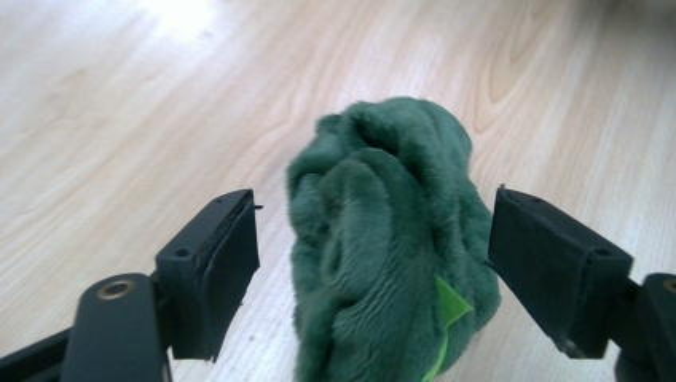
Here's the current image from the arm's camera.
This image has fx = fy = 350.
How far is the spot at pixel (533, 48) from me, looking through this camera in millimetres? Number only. 250
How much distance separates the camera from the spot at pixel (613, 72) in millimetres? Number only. 240
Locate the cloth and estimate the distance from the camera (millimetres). (391, 245), 113 millimetres
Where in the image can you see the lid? Lid not found
